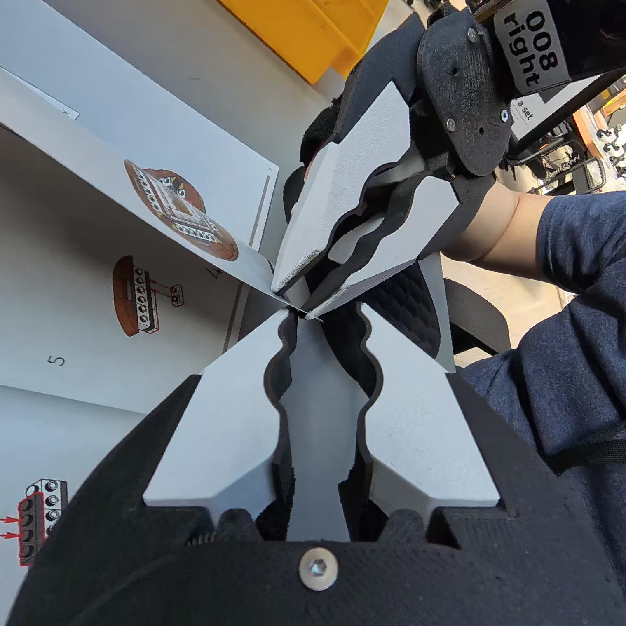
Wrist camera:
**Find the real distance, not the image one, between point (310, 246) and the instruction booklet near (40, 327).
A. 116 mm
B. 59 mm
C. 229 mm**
A. 116 mm

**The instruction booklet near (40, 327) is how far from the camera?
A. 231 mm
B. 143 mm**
B. 143 mm

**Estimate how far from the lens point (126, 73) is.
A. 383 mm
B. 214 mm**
B. 214 mm

